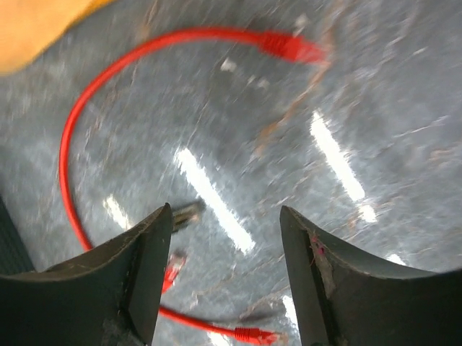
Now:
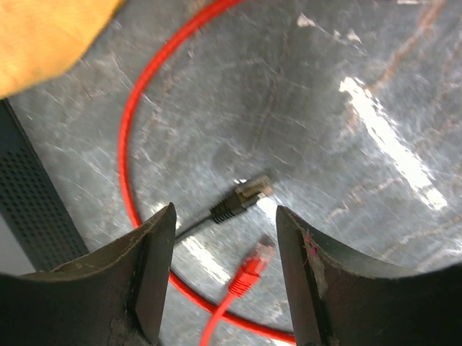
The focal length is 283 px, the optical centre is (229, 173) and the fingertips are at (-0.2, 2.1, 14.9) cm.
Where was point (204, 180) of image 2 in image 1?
[138, 183]
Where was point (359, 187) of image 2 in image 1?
[263, 201]
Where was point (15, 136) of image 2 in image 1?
out of view
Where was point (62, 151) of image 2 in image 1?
[3, 144]
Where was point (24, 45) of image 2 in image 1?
out of view
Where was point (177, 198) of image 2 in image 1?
[113, 197]
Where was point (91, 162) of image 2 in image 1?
[32, 157]
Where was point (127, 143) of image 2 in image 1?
[69, 143]
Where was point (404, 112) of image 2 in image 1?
[297, 147]
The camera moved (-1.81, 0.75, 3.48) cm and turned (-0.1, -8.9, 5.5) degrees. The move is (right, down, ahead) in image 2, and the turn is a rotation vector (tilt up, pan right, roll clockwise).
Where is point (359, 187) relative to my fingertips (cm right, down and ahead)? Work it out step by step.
Same point in image 1: (263, 201)
Lens distortion: small
Corrected for the turn = (263, 201) rotated by (0.1, 8.9, -5.5) degrees = (311, 196)
Parallax in x = 311 - 359 = -48 px
Pixels from centre = 311 - 229 = 82 px
Depth = (focal length * move right - pixels from centre * move ahead) / parallax = (283 * (-1.81) - 82 * 3.48) / (-48) = (-512.23 - 285.36) / (-48) = -797.59 / (-48) = 16.6 cm
Right of the camera = (x - centre x) * depth / focal length = (359 - 229) * 16.6 / 283 = 7.6 cm
Down from the camera = (y - centre y) * depth / focal length = (187 - 173) * 16.6 / 283 = 0.8 cm
Offset = (right, down, depth) - fingertips = (7.6, 0.8, 16.6) - (-0.2, 2.1, 14.9) = (7.8, -1.3, 1.7) cm
Is that point where the fingertips would close? no
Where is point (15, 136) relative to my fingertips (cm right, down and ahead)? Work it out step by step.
Same point in image 1: out of view, so can't triangulate
Depth: about 20.2 cm
Right of the camera: about -15.5 cm
Down from the camera: about -2.7 cm
Offset = (right, down, depth) - fingertips = (-15.5, -2.7, 20.2) - (-0.2, 2.1, 14.9) = (-15.3, -4.8, 5.3) cm
Is that point where the fingertips would close? no
